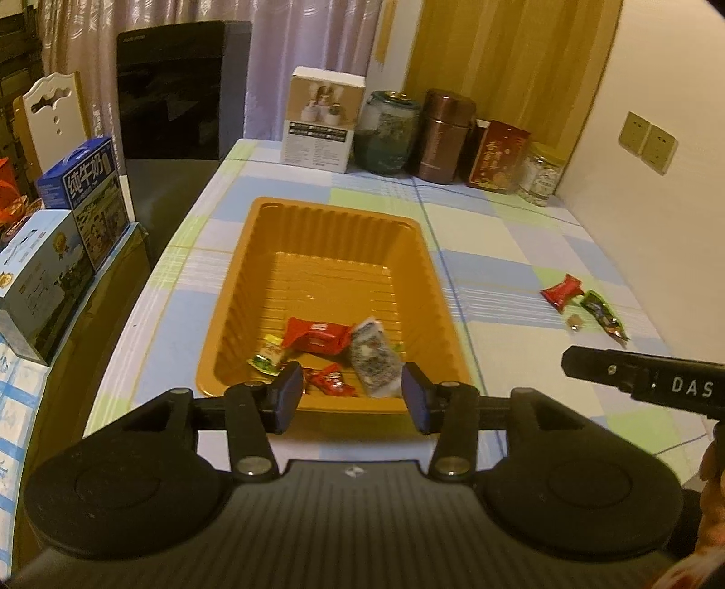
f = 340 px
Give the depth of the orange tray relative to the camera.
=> 0.432 m.
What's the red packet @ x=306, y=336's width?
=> 0.030 m.
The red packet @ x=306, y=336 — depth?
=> 0.314 m.
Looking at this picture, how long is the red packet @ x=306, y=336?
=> 0.063 m.
